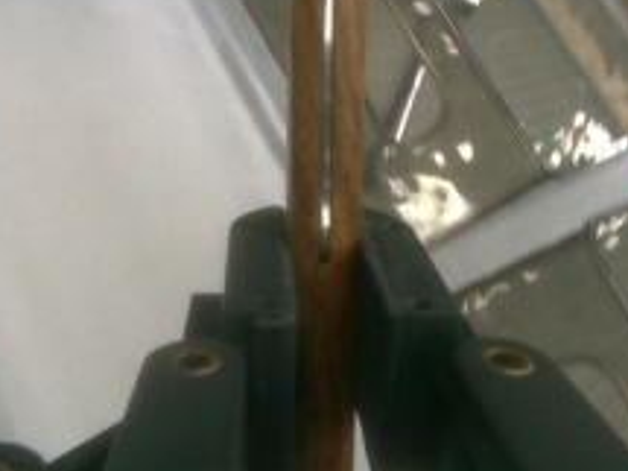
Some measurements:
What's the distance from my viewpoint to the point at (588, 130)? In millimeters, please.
395 millimeters
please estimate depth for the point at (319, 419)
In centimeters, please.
8.9 centimeters
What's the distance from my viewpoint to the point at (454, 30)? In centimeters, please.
20.1 centimeters
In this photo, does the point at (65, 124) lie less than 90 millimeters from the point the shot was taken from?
nope
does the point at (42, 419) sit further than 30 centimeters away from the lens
nope
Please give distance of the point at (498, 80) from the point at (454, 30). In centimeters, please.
16.9 centimeters
